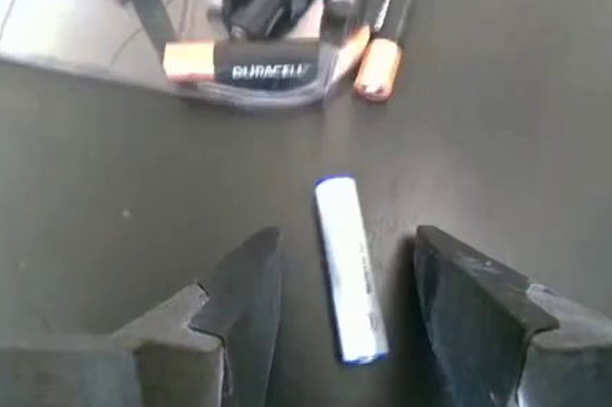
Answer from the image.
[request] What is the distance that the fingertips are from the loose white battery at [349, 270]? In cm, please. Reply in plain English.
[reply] About 0.9 centimetres.
